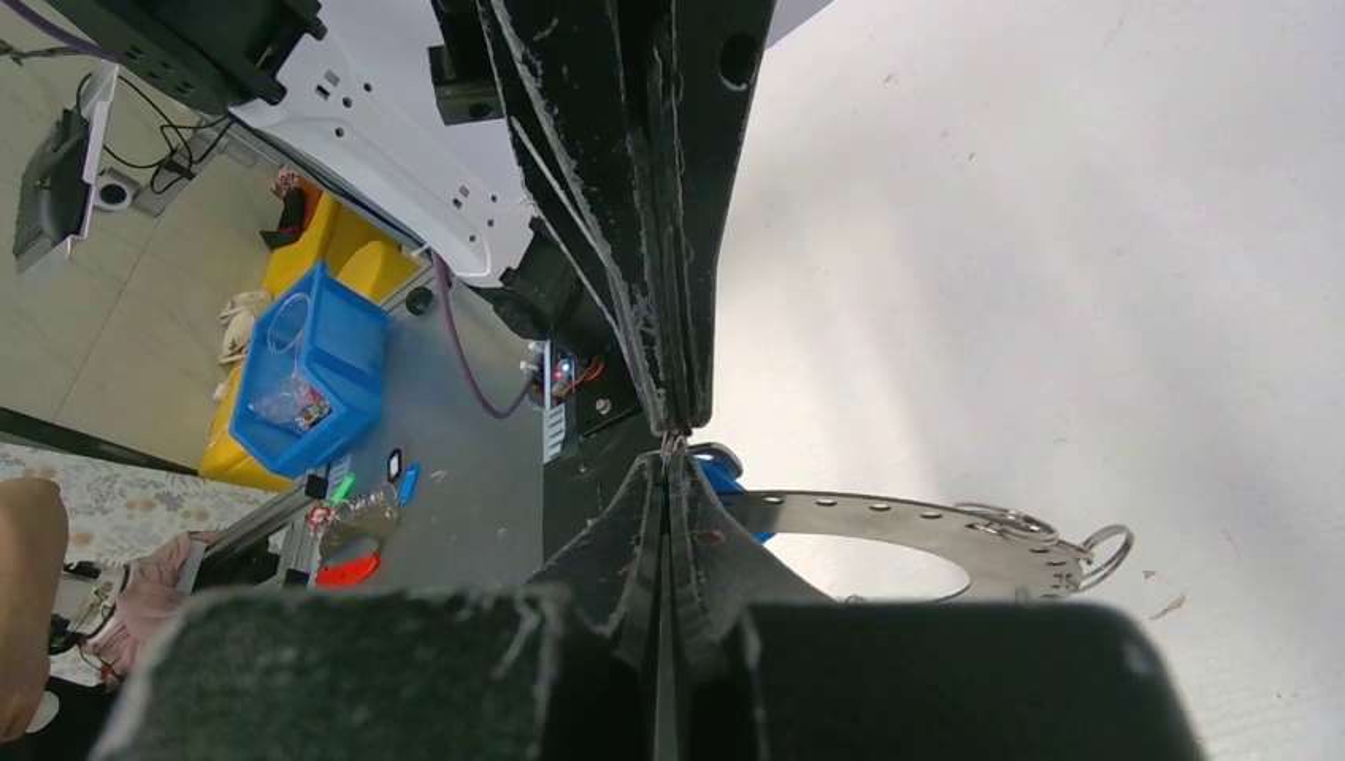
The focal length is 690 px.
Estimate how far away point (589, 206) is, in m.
0.128
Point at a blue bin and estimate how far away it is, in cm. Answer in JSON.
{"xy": [319, 333], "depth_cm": 82.8}
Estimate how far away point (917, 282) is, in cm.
46.7
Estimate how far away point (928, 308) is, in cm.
45.4
